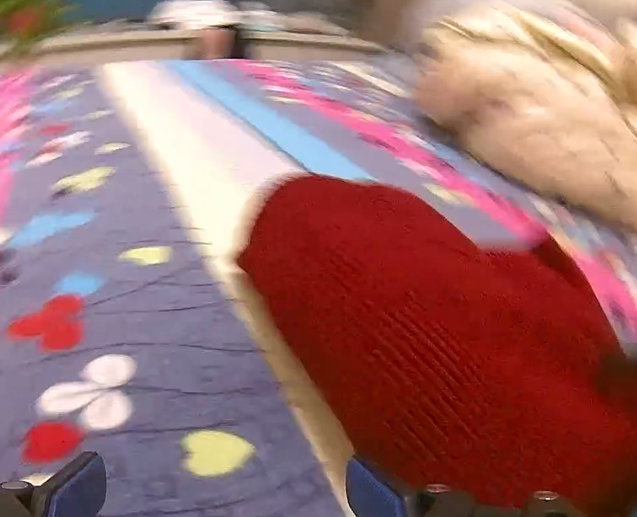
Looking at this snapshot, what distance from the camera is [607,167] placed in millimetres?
775

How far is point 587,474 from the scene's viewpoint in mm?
211

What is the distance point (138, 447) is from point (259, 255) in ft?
0.548

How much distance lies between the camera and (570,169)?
80.6 centimetres

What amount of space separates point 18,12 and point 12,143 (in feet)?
4.889

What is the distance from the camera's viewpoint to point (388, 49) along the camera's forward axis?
2337mm

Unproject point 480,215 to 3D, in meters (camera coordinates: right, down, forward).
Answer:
(0.234, -0.067, 0.694)

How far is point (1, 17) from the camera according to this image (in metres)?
1.620

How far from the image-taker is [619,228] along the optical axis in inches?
31.88

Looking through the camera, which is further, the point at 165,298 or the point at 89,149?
the point at 89,149

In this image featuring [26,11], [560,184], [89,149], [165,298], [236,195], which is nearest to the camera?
[165,298]

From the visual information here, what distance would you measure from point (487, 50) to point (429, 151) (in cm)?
24.8

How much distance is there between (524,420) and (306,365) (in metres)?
0.141

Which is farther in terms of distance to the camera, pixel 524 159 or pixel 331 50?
pixel 331 50

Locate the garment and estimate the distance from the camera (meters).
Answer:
[438, 321], 0.268 meters

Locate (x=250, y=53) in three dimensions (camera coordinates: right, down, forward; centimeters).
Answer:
(-26.5, -91.4, 206.3)

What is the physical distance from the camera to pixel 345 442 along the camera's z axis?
291 mm

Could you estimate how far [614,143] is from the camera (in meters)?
0.777
